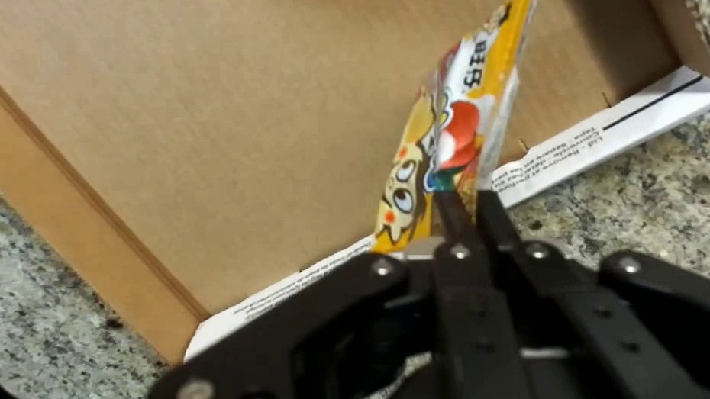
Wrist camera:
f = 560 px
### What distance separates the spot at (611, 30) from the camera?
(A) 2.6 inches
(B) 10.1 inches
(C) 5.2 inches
(B)

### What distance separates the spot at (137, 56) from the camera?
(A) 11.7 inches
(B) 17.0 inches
(A)

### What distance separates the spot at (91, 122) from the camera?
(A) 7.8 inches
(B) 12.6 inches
(B)

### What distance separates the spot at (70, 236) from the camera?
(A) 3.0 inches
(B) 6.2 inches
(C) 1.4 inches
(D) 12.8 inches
(D)

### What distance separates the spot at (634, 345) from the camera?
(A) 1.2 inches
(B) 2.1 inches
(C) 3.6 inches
(C)

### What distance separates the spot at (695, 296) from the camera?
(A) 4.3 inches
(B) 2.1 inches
(A)

